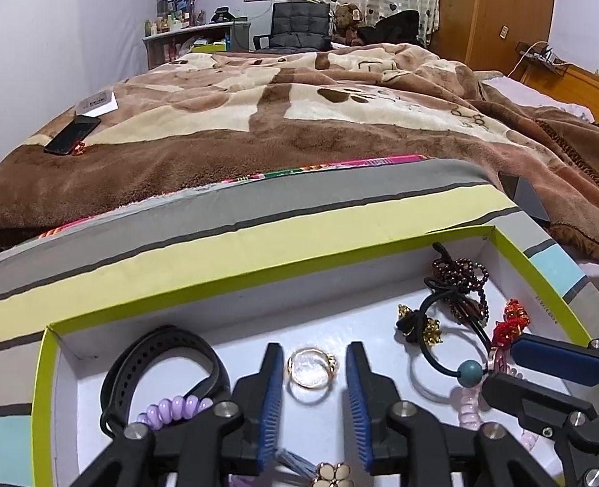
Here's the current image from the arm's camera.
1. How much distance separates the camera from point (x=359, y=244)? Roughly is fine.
About 20 cm.
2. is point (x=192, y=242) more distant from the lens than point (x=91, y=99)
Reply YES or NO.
NO.
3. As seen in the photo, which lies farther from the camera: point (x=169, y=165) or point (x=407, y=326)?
Point (x=169, y=165).
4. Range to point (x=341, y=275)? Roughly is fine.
About 15 cm.
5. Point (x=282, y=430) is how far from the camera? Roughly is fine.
About 11 cm.
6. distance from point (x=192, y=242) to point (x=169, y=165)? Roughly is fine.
About 25 cm.
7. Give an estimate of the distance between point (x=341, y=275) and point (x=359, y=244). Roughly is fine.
About 5 cm.
